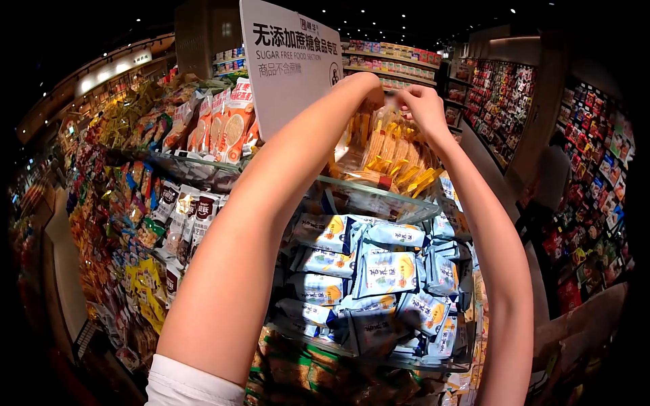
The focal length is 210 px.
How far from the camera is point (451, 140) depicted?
21.3 centimetres

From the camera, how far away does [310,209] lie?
29.8 centimetres

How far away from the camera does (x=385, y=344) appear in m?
0.23

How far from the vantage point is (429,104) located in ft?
0.76

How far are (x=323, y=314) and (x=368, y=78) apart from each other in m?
0.32

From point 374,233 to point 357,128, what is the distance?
0.23 m

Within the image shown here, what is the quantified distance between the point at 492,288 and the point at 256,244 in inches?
9.54

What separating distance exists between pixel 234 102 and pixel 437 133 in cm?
31.1

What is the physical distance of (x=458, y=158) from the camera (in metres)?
0.20

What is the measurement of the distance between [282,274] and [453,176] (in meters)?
0.27

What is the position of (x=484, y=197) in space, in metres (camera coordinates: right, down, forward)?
(0.178, -0.011, 0.180)

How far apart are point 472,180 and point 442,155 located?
51 mm

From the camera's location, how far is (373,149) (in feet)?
0.92

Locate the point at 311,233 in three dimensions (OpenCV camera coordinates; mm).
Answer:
(-15, 32, 253)

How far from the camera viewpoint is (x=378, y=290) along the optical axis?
0.22 meters

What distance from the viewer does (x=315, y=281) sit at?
0.859ft

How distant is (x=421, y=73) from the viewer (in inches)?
74.28

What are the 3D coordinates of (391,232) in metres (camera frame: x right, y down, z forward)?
(0.082, 0.029, 0.240)
